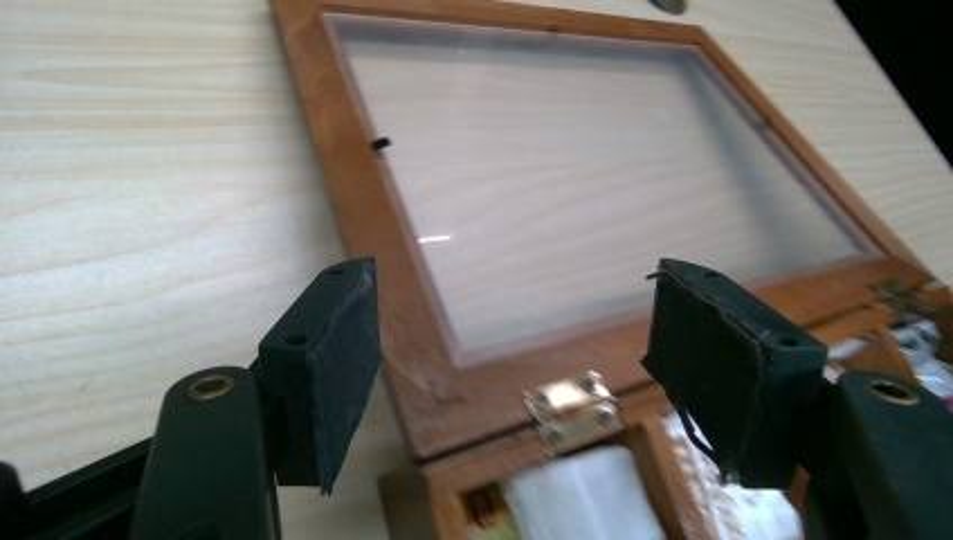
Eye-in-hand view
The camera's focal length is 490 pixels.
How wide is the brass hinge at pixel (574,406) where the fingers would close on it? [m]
The breadth of the brass hinge at pixel (574,406) is about 0.017 m.
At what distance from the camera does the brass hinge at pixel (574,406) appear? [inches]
The camera is separated from the brass hinge at pixel (574,406) by 5.0 in.
